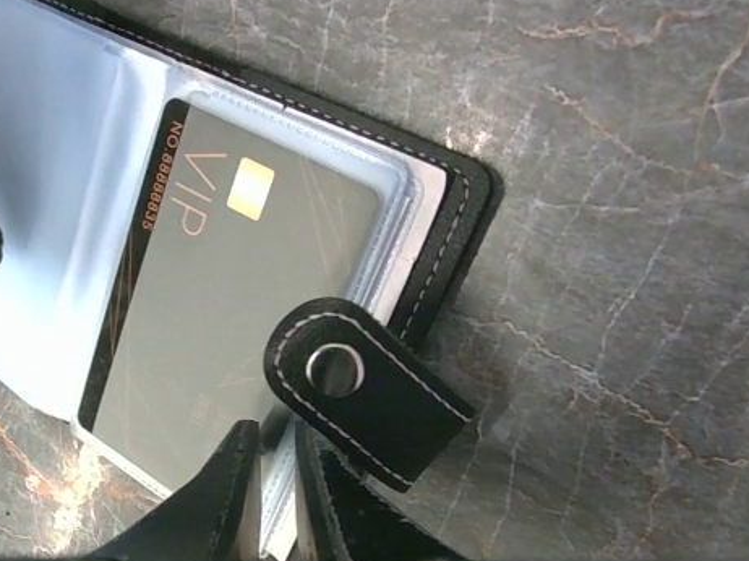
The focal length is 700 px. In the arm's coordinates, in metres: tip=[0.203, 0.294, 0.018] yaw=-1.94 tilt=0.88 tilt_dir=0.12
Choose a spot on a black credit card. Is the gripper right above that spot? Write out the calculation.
Black credit card: at (250, 229)
Spot straight below the gripper: (302, 424)
Gap right in the picture ≈ -0.006 m
Gap up in the picture ≈ 0.044 m
Picture right, in the arm's axes = (cos(yaw), sin(yaw)) = (cos(-1.94), sin(-1.94)) = (-0.361, -0.933)
Picture up, in the arm's axes = (-sin(yaw), cos(yaw)) = (0.933, -0.361)
Move = gap right · picture right + gap up · picture up = -0.006 · (-0.361, -0.933) + 0.044 · (0.933, -0.361) = (0.043, -0.010) m
Goal = tip + move = (0.203, 0.294) + (0.043, -0.010) = (0.246, 0.284) m
Length of the move = √(0.043² + (-0.010)²) = 0.044 m
Lined up (within 0.02 m)? 0.044 ≥ 0.02, so no
